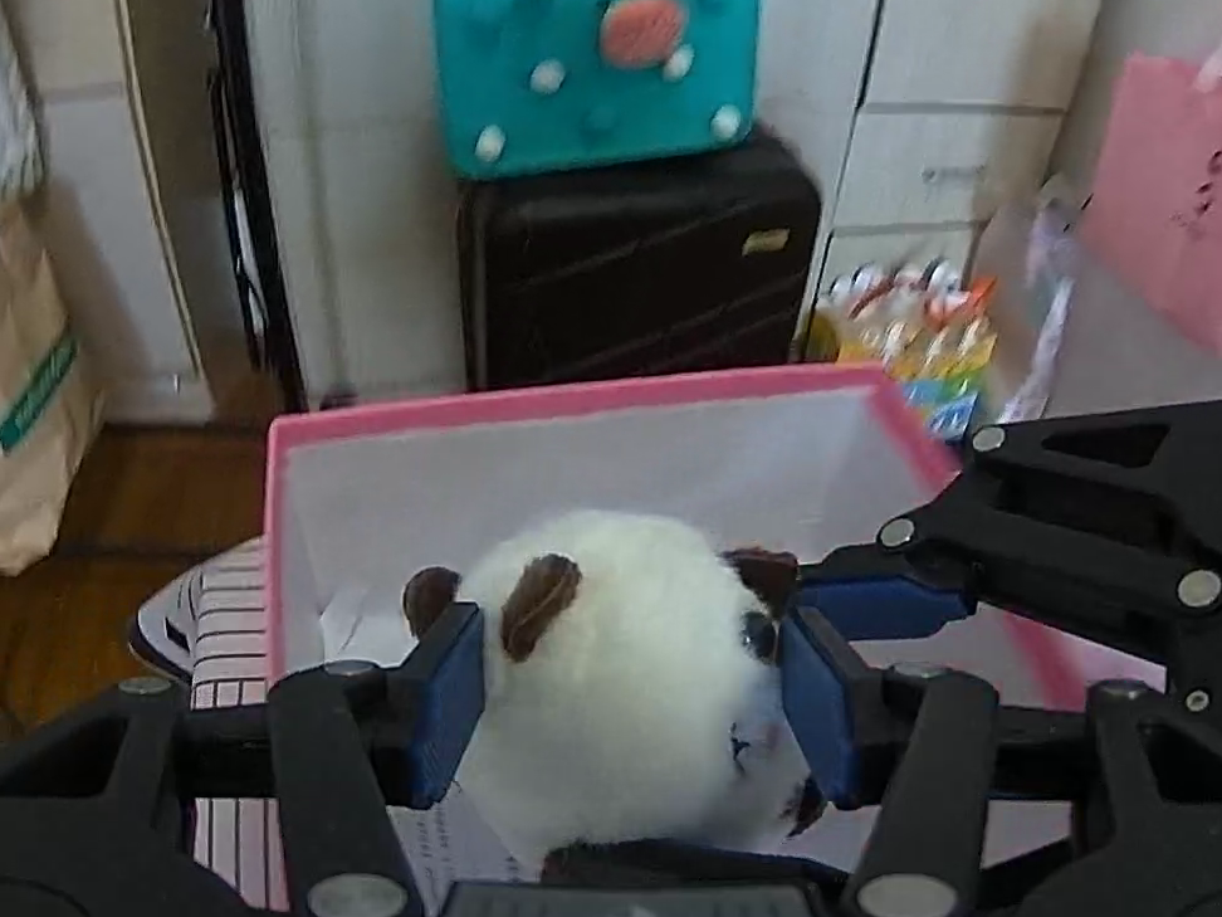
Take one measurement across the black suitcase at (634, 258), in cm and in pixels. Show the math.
Real size: about 35.3 cm
Edge pixels: (462, 274), (815, 243)
Apparent size = sqrt((815 - 462)^2 + (274 - 243)^2) = 354 px
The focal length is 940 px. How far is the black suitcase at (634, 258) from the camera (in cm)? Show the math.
Distance = focal length * real size / apparent size = 940 * 35.3 / 354 = 93.7 cm
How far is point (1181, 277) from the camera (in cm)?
89.3
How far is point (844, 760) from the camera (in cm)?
10.3
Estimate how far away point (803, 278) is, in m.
0.961
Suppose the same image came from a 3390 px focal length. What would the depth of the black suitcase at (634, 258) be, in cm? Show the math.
Distance = focal length * real size / apparent size = 3390 * 35.3 / 354 = 338.0 cm
